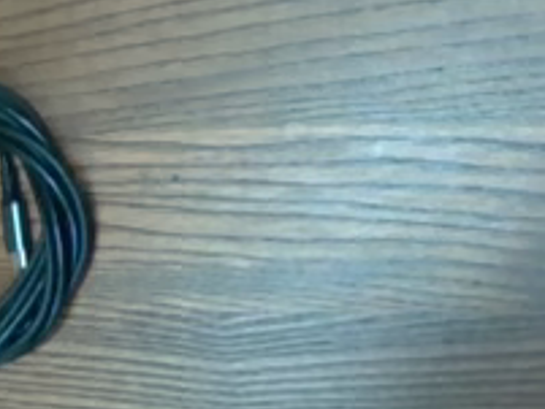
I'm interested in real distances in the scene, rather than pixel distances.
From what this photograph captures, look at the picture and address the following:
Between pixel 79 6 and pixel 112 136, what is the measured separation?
0.059 metres

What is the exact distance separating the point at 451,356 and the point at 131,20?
0.601 ft

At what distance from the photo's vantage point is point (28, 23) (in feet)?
1.227

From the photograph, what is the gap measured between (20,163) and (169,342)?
0.100 meters

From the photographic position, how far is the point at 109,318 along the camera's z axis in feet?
1.191

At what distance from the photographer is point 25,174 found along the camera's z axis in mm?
359

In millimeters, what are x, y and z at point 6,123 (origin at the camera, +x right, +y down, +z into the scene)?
(-112, -34, 360)

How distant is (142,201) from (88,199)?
0.080 feet

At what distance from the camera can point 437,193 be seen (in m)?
0.337

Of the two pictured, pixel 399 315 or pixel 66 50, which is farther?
pixel 66 50

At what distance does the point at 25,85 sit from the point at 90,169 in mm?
49

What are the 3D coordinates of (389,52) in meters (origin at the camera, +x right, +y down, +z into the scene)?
(0.044, -0.059, 0.341)

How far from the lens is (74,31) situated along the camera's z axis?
1.211 feet

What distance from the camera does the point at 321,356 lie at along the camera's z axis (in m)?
0.345

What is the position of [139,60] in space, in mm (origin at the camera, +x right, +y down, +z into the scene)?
(-56, -60, 363)

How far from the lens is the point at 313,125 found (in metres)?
0.347

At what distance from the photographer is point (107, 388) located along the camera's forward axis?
0.362 metres

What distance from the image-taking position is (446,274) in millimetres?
336

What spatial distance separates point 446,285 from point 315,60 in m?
0.098

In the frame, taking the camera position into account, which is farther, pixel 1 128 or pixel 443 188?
pixel 1 128
